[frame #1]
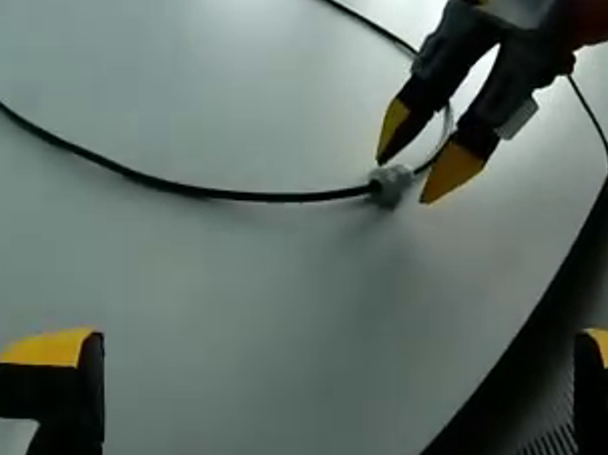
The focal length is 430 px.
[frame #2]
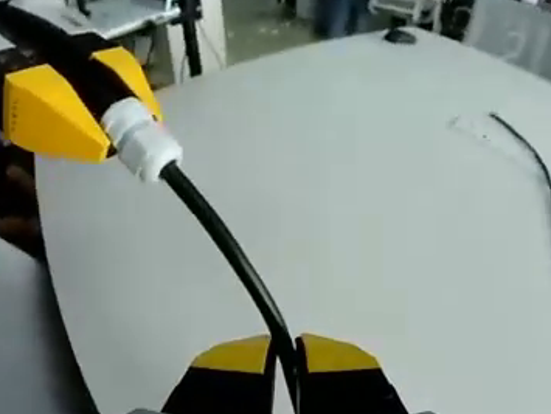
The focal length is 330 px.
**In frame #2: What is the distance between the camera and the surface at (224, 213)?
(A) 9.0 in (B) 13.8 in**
(B) 13.8 in

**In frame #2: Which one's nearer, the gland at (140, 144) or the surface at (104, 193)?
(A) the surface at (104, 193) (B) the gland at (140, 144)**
(B) the gland at (140, 144)

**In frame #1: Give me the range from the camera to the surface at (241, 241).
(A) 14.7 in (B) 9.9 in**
(B) 9.9 in

